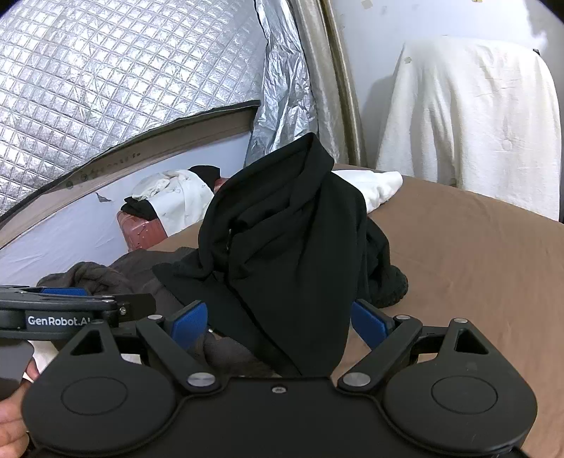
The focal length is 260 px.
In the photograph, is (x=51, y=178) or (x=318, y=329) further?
(x=51, y=178)

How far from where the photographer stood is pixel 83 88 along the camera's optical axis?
2.012ft

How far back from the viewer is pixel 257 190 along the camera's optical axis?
44.1 cm

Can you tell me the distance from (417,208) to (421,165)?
1.091 ft

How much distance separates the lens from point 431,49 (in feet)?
2.160

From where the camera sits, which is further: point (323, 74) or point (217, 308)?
point (323, 74)

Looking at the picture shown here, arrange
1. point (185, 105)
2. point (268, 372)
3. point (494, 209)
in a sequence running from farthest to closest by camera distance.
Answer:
point (185, 105), point (494, 209), point (268, 372)

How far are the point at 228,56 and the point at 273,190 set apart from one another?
0.811m

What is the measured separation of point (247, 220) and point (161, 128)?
683mm

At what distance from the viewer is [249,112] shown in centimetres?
110.4

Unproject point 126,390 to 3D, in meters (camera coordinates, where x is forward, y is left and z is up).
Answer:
(0.050, 0.034, -0.033)

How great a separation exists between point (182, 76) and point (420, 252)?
94.6cm

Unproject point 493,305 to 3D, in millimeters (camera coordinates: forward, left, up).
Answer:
(314, -352, -89)

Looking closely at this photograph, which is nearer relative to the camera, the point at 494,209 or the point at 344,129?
the point at 494,209

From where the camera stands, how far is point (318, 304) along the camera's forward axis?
36.9 centimetres

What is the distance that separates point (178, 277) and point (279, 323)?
0.646 ft

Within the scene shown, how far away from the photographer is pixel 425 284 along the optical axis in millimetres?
395

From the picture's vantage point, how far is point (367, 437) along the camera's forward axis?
40 millimetres

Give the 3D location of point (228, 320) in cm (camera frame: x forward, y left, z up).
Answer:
(38.6, 6.7, -10.5)

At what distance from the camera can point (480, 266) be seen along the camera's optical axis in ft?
1.292

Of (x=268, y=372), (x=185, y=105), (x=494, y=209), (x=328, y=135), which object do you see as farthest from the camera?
(x=328, y=135)

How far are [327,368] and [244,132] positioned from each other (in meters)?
1.086

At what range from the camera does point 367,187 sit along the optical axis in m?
0.615
